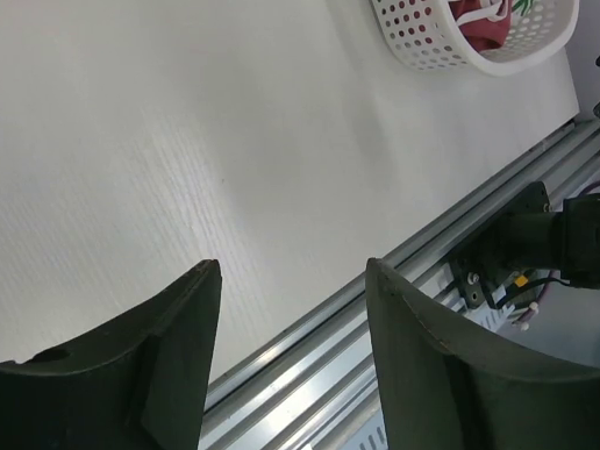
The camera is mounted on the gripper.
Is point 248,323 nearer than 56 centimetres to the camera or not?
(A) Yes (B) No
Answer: (A) Yes
